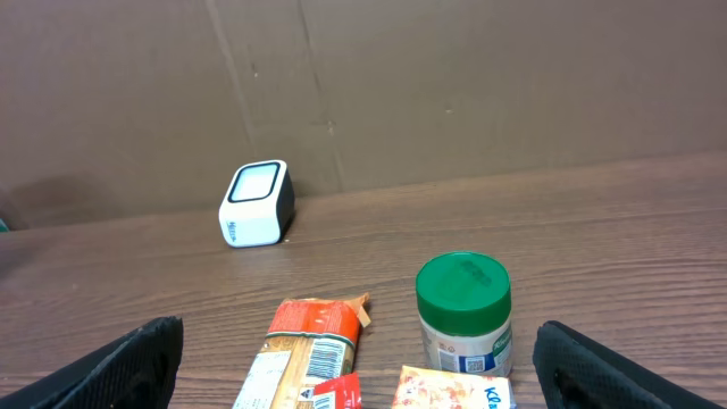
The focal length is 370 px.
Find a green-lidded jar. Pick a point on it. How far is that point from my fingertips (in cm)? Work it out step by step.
Where the fingertips would meet: at (359, 338), depth ≈ 9.5 cm
Green-lidded jar: at (462, 278), depth ≈ 26.2 cm
Forward = object depth - fingertip depth = 26.2 - 9.5 = 16.7 cm
Right of the fingertips ≈ 7.3 cm
Down from the fingertips ≈ 1.9 cm
Straight-line distance = √(forward² + right² + down²) = √(16.7² + 7.3² + 1.9²) = 18.3 cm
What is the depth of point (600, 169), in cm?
55.0
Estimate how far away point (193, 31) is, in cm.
57.8
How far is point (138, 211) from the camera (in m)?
0.77
